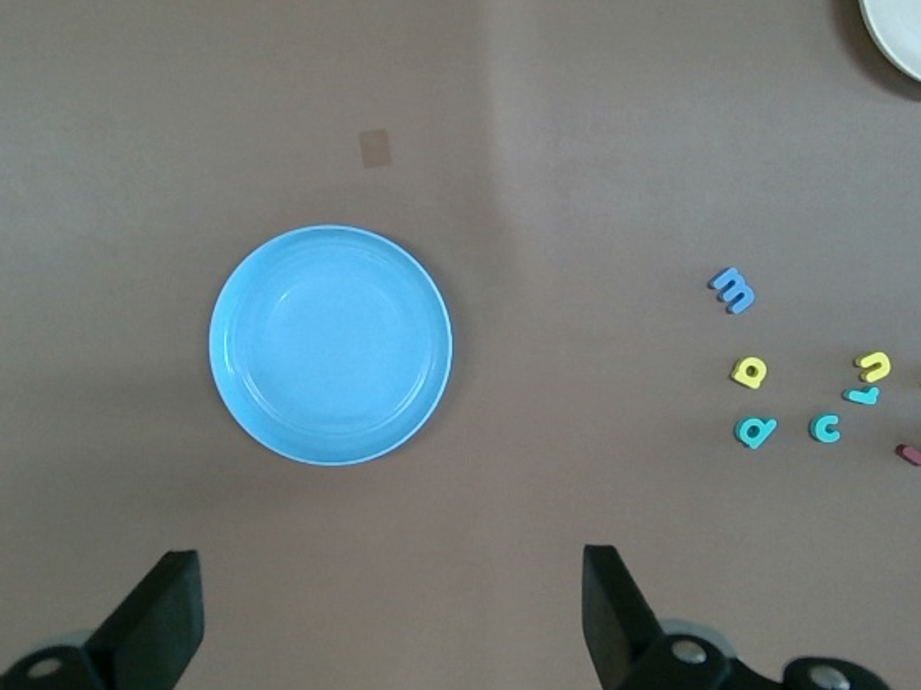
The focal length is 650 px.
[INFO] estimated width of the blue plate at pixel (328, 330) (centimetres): 19.7
